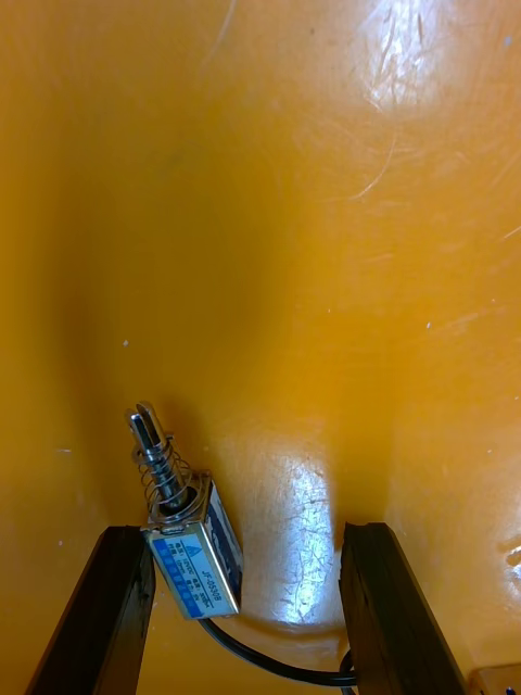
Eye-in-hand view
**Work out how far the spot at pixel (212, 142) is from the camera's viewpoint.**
7.0 centimeters

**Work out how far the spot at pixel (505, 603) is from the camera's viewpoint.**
11.7 centimeters

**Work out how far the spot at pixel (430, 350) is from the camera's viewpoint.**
8.6 centimeters

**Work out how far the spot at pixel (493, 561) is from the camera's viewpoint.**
11.1 centimeters

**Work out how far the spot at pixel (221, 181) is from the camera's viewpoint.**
7.2 centimeters

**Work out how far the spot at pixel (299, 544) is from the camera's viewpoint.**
10.8 centimeters

